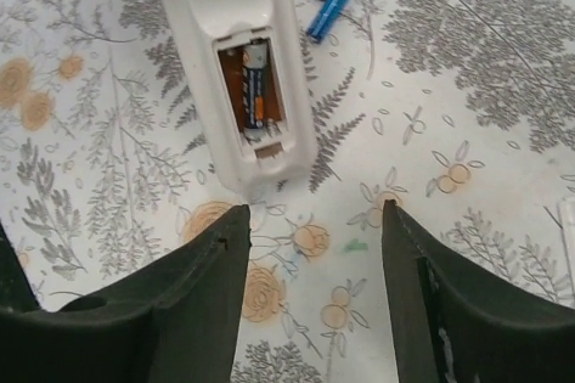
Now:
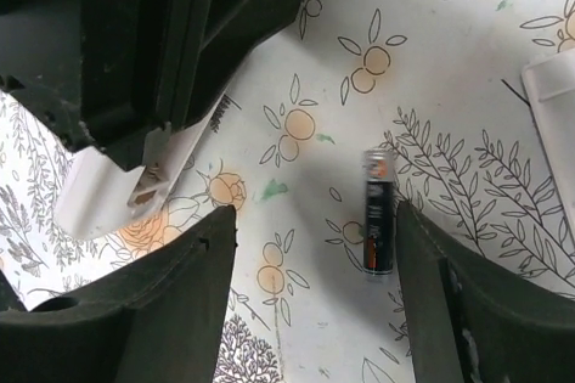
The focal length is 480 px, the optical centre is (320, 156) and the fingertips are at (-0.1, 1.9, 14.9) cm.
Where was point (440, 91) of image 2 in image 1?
[501, 204]
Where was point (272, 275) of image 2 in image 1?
[336, 313]
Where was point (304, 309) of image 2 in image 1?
[360, 344]
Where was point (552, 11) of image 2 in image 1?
out of view
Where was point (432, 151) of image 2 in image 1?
[488, 242]
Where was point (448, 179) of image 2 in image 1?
[497, 264]
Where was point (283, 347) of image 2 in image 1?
[332, 374]
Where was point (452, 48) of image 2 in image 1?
[514, 178]
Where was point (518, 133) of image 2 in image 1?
[550, 242]
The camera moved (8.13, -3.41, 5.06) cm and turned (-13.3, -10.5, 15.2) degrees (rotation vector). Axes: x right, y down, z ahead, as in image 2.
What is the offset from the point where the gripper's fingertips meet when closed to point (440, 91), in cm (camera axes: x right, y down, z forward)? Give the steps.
In image 1: (501, 204)
Lens distortion: small
Without the rotation = (501, 204) rotated by (13.3, 10.5, -15.2) degrees = (605, 25)
Disparity in x = 605 - 440 = 165 px
Pixels from centre = 605 - 320 = 285 px
Depth = (focal length * move right - pixels from centre * move ahead) / disparity = (480 * 8.13 - 285 * 5.06) / 165 = (3902.4 - 1442.1) / 165 = 2460.3 / 165 = 14.9 cm
Right of the camera = (x - centre x) * depth / focal length = (440 - 320) * 14.9 / 480 = 3.7 cm
Down from the camera = (y - centre y) * depth / focal length = (91 - 156) * 14.9 / 480 = -2.0 cm
From the fingertips = (right, down, depth) - fingertips = (3.7, -2.0, 14.9) - (-0.1, 1.9, 14.9) = (3.8, -3.9, 0.0) cm
Is that point where the fingertips would close? no
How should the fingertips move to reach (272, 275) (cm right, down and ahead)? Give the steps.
In image 1: (336, 313)
Lens distortion: small
Without the rotation = (336, 313) rotated by (13.3, 10.5, -15.2) degrees = (448, 179)
Disparity in x = 448 - 272 = 176 px
Pixels from centre = 448 - 320 = 128 px
Depth = (focal length * move right - pixels from centre * move ahead) / disparity = (480 * 8.13 - 128 * 5.06) / 176 = (3902.4 - 647.68) / 176 = 3254.72 / 176 = 18.5 cm
Right of the camera = (x - centre x) * depth / focal length = (272 - 320) * 18.5 / 480 = -1.9 cm
Down from the camera = (y - centre y) * depth / focal length = (275 - 156) * 18.5 / 480 = 4.6 cm
From the fingertips = (right, down, depth) - fingertips = (-1.9, 4.6, 18.5) - (-0.1, 1.9, 14.9) = (-1.8, 2.7, 3.6) cm
Is that point where the fingertips would close? no
